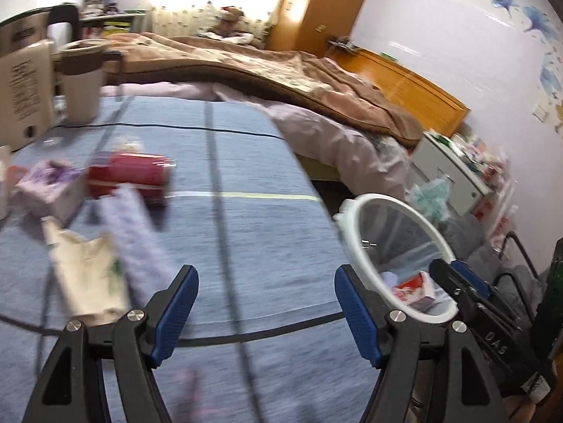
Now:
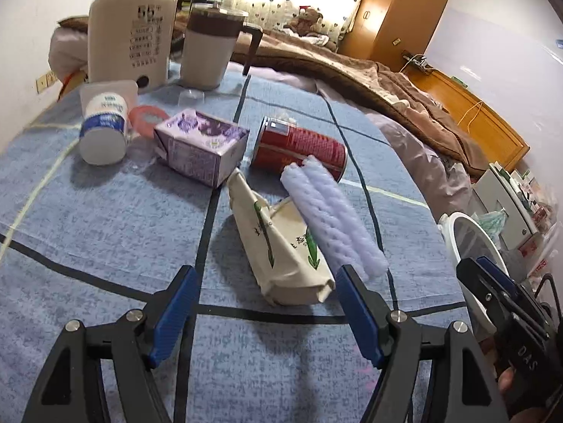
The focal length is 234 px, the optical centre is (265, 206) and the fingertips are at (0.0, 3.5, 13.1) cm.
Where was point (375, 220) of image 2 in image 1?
[222, 230]
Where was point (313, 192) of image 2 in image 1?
[116, 222]
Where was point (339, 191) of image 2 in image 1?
[139, 216]
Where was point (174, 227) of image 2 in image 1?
[33, 268]
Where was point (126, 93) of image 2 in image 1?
[2, 157]
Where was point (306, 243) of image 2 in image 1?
[109, 273]
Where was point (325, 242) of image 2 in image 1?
[126, 269]
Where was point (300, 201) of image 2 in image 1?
[110, 232]
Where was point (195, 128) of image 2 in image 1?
[40, 179]
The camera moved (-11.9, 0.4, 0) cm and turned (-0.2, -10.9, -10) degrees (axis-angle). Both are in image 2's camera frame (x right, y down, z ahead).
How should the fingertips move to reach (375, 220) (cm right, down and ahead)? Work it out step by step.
Same point in image 1: (222, 230)
Lens distortion: too large to triangulate
Depth: about 22.8 cm
Right of the camera: about 11.7 cm
Down from the camera: about 1.4 cm
Offset = (right, down, depth) - fingertips = (11.7, 1.4, 22.8) - (0.0, 3.5, 13.1) = (11.7, -2.1, 9.7) cm
Between the fingers? no
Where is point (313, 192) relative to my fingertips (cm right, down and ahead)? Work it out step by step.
Same point in image 1: (116, 222)
Lens distortion: too large to triangulate
Depth: about 17.1 cm
Right of the camera = (x - centre x) * depth / focal length = (313 - 265) * 17.1 / 234 = 3.5 cm
Down from the camera = (y - centre y) * depth / focal length = (192 - 206) * 17.1 / 234 = -1.0 cm
Offset = (right, down, depth) - fingertips = (3.5, -1.0, 17.1) - (0.0, 3.5, 13.1) = (3.5, -4.5, 4.0) cm
Between the fingers? no
